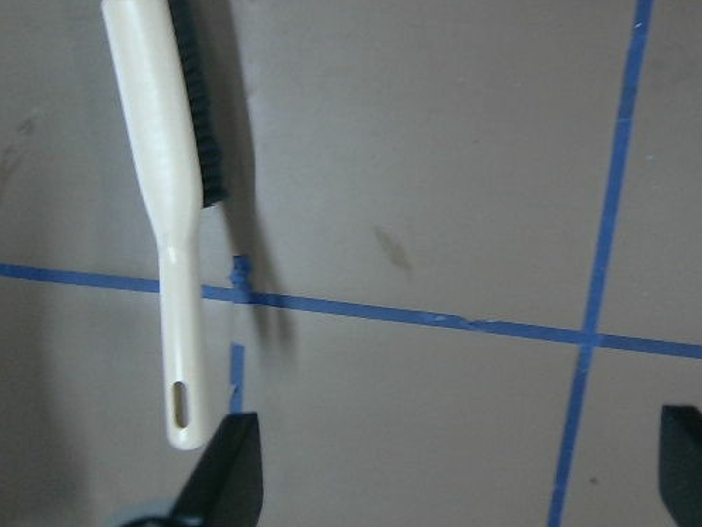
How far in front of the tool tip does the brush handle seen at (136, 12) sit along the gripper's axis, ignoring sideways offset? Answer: About 0.214 m, forward only.
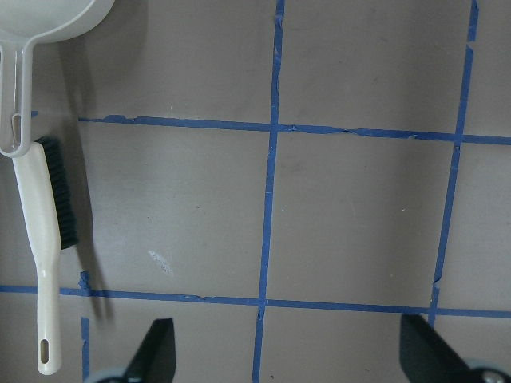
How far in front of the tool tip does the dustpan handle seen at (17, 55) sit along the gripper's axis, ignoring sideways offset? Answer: About 0.258 m, forward only.
